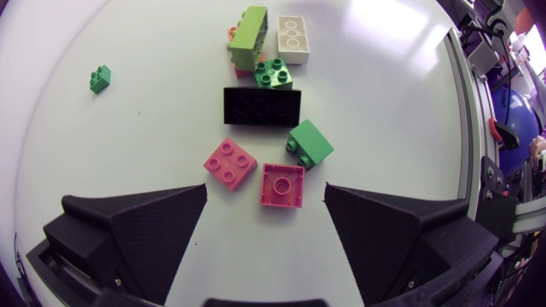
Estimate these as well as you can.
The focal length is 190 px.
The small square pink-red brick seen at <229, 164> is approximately 3.4 cm in width.
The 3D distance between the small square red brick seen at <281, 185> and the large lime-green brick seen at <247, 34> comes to 12.6 cm.
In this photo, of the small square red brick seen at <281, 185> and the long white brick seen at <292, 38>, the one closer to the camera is the small square red brick.
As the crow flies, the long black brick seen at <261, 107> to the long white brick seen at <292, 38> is 9.0 cm.
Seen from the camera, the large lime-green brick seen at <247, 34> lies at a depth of 14.6 cm.
